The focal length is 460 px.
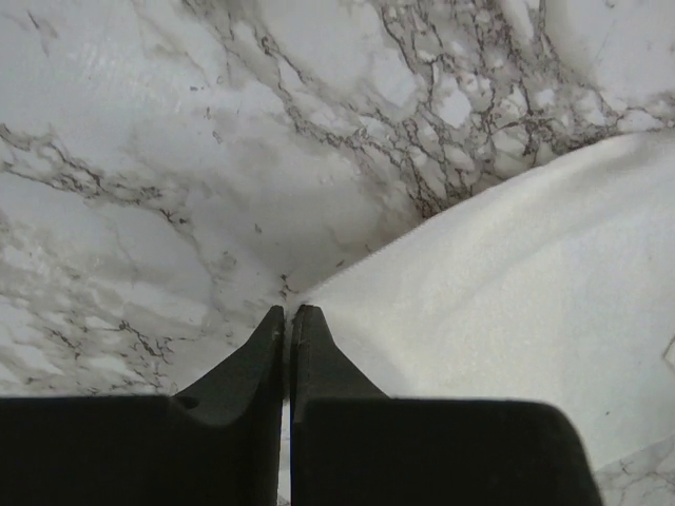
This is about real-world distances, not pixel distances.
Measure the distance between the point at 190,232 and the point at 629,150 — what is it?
0.304m

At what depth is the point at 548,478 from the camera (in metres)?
0.031

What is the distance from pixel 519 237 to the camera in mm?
316

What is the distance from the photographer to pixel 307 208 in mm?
264

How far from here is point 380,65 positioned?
26.0 cm

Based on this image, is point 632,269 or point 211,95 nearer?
point 211,95

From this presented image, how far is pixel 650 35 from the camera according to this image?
32.2cm

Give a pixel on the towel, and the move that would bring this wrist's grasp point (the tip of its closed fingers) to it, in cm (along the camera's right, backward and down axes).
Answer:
[539,284], offset (16.1, -18.9, 0.2)

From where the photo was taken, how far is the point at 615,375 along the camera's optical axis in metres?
0.394

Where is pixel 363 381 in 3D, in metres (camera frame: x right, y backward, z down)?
(0.005, -0.087, 0.024)

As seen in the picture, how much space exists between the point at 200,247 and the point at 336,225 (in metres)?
0.080

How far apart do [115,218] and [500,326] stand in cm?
26.6

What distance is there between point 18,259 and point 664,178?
42.3 cm

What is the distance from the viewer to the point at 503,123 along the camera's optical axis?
0.297 meters

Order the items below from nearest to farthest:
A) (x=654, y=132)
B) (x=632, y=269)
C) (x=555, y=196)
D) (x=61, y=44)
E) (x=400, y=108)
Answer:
(x=61, y=44), (x=400, y=108), (x=555, y=196), (x=654, y=132), (x=632, y=269)

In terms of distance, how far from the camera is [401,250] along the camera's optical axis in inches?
11.51

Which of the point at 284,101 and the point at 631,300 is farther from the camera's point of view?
the point at 631,300

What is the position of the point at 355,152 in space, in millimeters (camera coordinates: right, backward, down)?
(10, -267, -58)
